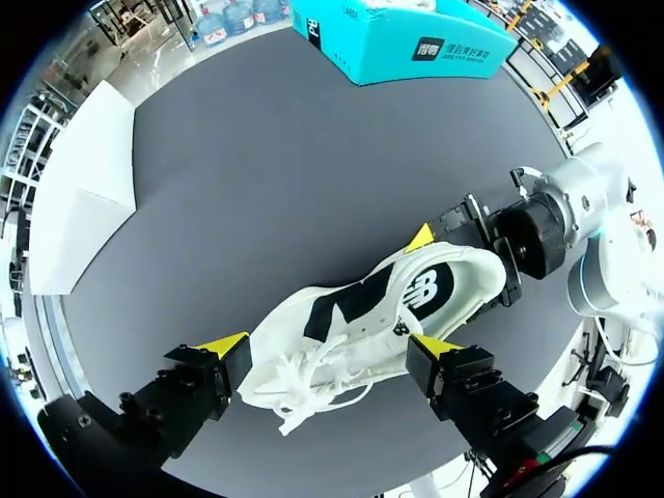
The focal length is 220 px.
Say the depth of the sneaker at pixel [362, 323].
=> It's about 15.8 cm away.
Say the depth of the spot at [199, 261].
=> It's about 24.8 cm away.
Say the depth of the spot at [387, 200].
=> It's about 26.0 cm away.
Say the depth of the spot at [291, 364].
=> It's about 18.0 cm away.
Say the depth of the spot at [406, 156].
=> It's about 26.6 cm away.
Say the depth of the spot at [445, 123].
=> It's about 27.4 cm away.
